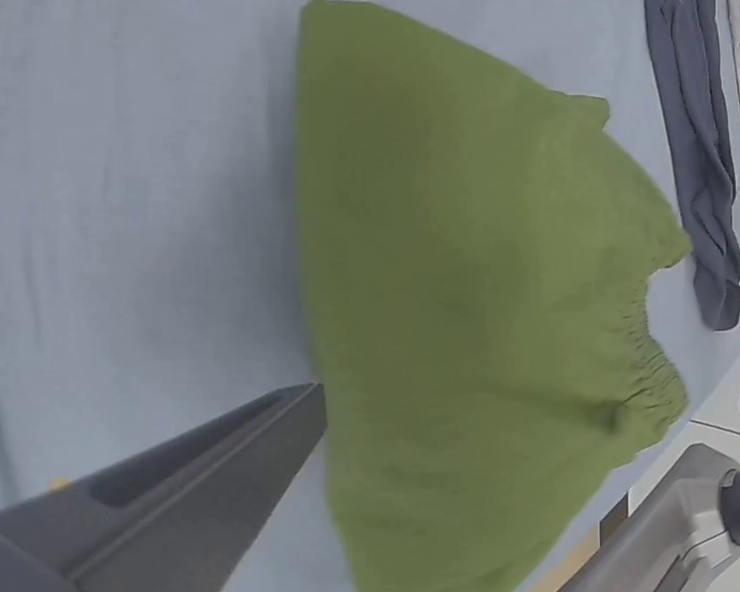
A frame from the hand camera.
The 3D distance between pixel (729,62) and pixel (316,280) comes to 0.84 meters.
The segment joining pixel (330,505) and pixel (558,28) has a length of 0.34 meters.
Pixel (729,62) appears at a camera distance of 0.55 meters.
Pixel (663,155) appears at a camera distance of 0.38 meters.
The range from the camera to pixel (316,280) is 0.18 meters.
